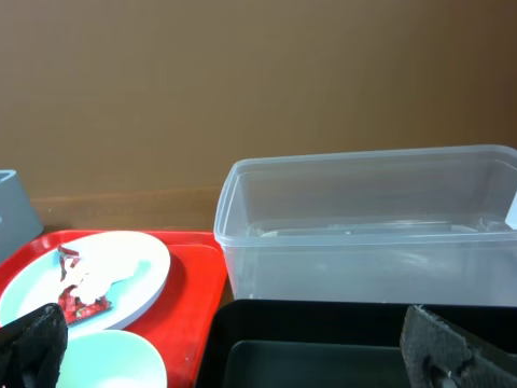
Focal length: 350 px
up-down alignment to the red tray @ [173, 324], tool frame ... 188 millimetres down.
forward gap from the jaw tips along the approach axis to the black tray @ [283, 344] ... 152 millimetres.
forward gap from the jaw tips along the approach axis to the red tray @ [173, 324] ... 185 millimetres.
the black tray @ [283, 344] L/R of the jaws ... Right.
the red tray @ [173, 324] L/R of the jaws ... Left.
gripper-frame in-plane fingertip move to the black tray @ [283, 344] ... 43 millimetres to the right, then 177 millimetres down.
